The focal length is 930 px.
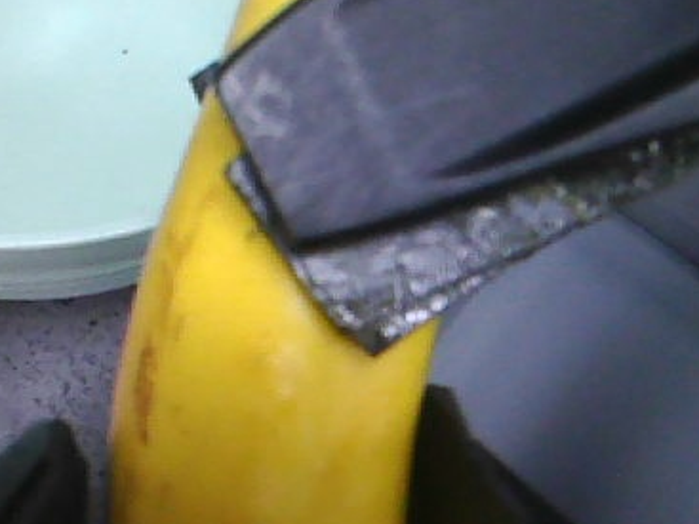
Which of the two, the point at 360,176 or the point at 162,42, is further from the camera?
the point at 162,42

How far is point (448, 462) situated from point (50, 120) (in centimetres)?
22.2

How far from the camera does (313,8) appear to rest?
0.095m

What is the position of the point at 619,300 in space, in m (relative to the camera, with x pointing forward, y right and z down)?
(0.311, 0.087, 0.012)

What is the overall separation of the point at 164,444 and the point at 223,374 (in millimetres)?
11

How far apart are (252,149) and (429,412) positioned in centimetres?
4.3

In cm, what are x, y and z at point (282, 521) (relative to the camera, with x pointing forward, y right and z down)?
(10.0, -0.7, 2.8)

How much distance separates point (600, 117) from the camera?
0.300 ft

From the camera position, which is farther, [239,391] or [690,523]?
[690,523]

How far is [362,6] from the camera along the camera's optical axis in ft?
0.309

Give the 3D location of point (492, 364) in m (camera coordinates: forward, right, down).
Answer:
(0.290, 0.043, 0.032)

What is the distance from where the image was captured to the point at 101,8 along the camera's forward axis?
1.026 feet

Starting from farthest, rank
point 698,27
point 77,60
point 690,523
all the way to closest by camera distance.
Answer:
1. point 77,60
2. point 690,523
3. point 698,27

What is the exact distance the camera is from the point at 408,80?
0.093 metres

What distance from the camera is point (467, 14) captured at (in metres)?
0.093

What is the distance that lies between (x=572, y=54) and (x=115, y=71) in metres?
0.239

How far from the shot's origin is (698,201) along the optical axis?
32.6cm

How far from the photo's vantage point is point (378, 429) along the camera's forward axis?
10.4cm

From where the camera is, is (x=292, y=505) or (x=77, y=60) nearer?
(x=292, y=505)

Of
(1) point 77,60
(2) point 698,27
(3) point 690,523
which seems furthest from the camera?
(1) point 77,60

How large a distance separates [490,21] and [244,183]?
2.9cm

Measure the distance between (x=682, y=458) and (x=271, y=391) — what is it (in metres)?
0.223

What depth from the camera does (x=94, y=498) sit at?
0.232 meters
